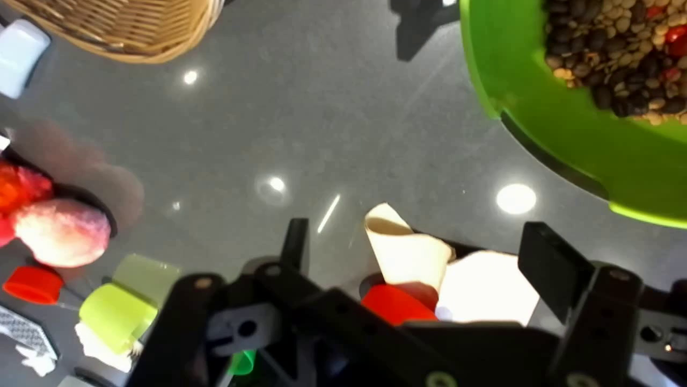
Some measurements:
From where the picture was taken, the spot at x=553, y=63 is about 7.9 in away.
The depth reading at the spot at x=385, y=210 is 12.7 in.
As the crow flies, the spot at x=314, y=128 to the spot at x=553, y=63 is 6.3 in.
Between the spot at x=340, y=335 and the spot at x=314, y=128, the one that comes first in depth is the spot at x=340, y=335.
